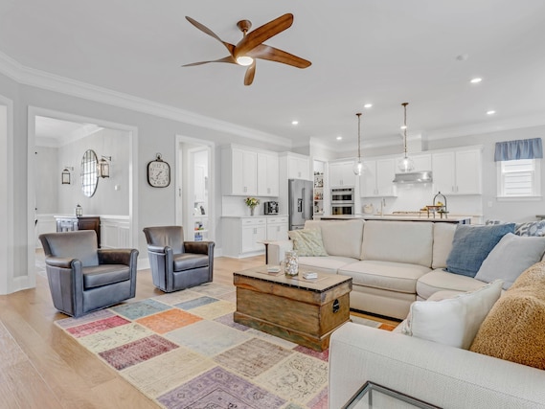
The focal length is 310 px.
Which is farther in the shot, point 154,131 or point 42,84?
point 154,131

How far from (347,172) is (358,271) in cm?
567

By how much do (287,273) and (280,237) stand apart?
181 inches

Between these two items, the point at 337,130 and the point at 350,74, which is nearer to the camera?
the point at 350,74

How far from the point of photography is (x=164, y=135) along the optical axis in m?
5.51

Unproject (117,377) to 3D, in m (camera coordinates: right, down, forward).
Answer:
(-1.01, 1.13, 1.99)

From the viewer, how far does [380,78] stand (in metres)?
4.35

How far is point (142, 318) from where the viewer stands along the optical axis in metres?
3.02

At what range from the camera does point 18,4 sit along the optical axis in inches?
103

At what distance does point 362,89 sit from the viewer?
4.78 meters

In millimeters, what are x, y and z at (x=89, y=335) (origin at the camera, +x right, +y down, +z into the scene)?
(-1566, 1121, 2609)

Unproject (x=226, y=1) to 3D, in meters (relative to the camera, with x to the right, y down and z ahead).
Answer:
(-0.40, -1.75, 2.68)

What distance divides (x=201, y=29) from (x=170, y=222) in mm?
3683

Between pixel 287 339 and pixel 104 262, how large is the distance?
2404 mm

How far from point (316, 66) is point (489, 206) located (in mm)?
5299

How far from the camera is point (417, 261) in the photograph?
3417 mm

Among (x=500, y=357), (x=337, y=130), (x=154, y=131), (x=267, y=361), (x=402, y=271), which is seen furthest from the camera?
(x=337, y=130)

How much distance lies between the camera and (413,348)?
1081mm

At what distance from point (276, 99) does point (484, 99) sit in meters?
3.43

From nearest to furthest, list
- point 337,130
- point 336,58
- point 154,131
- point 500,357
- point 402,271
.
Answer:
point 500,357, point 402,271, point 336,58, point 154,131, point 337,130

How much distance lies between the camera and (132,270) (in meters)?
3.47

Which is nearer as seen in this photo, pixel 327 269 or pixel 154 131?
pixel 327 269

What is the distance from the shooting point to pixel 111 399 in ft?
5.81
